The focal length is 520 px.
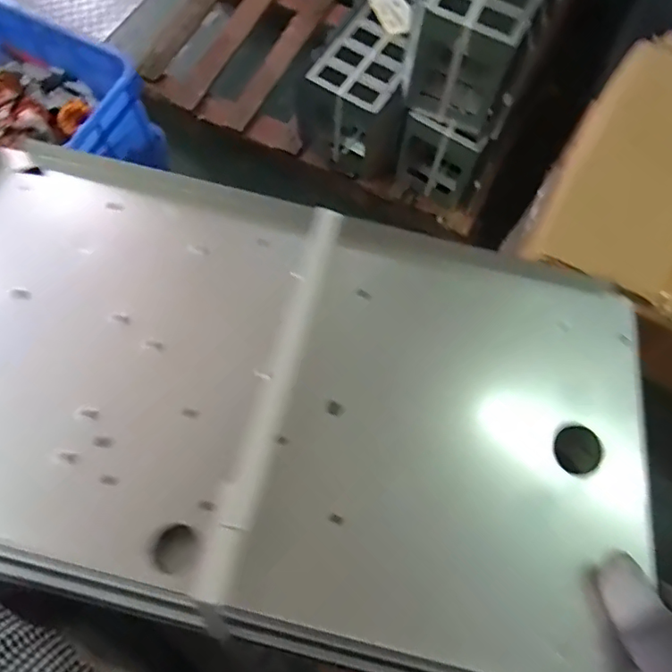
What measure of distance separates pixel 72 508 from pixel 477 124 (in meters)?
1.226

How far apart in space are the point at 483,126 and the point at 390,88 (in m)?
0.243

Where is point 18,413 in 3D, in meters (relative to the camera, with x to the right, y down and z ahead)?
(-0.181, 0.044, 0.297)

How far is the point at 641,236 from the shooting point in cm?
52.7

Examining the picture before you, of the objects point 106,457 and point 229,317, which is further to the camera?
point 229,317

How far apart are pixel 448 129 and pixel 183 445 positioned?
1168mm

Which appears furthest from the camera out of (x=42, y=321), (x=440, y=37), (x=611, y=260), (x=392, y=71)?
(x=392, y=71)

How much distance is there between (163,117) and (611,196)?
1.379m

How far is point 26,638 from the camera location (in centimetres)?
24.9

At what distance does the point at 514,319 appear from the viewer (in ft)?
1.289

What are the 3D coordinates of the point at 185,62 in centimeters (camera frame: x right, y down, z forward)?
(-48.1, -87.2, 169.8)

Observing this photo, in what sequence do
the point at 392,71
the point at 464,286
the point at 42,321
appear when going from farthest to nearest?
the point at 392,71 > the point at 464,286 > the point at 42,321

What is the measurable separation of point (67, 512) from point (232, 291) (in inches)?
6.39

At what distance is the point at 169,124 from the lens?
1.559 meters

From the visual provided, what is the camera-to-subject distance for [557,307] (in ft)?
1.255

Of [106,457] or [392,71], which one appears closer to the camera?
[106,457]

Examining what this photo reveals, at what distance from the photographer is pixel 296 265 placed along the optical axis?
0.360m

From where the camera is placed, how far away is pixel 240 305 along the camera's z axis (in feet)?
1.138

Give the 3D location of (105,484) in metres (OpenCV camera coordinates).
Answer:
(-0.124, 0.080, 0.279)

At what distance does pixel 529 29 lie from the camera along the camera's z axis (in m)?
1.016

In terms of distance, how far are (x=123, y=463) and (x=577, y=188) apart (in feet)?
1.614

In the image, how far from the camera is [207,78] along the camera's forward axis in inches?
62.66

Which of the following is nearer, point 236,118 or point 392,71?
point 392,71
